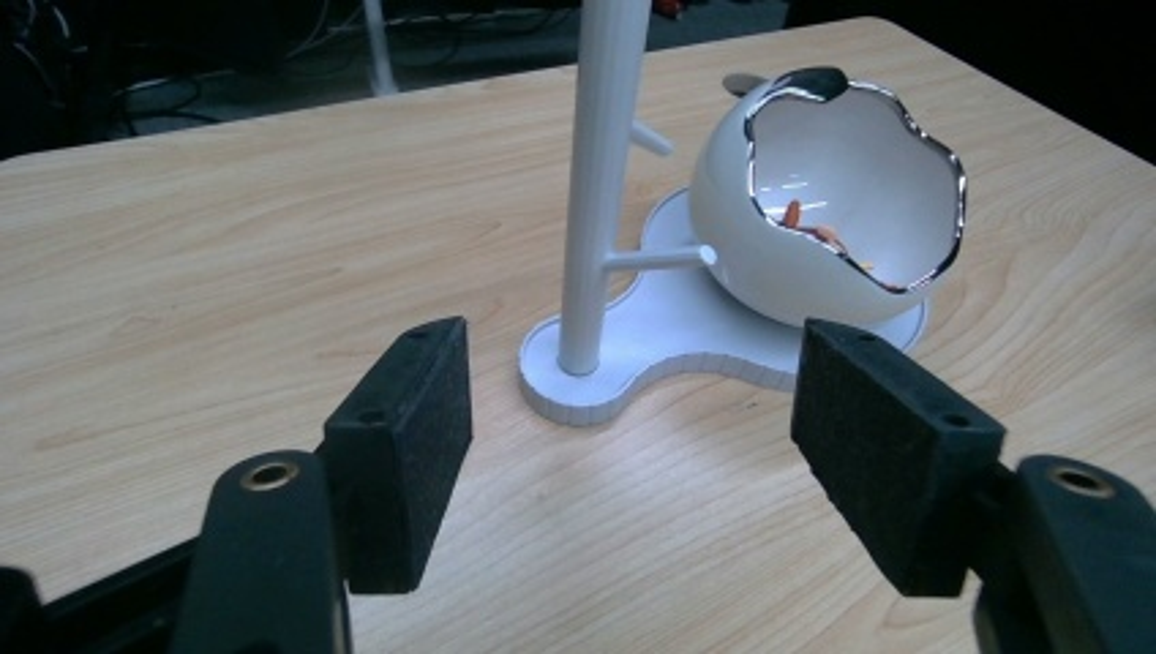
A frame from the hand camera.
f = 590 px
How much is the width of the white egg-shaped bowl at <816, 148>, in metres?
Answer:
0.122 m
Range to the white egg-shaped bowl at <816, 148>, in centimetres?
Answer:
33.0 cm
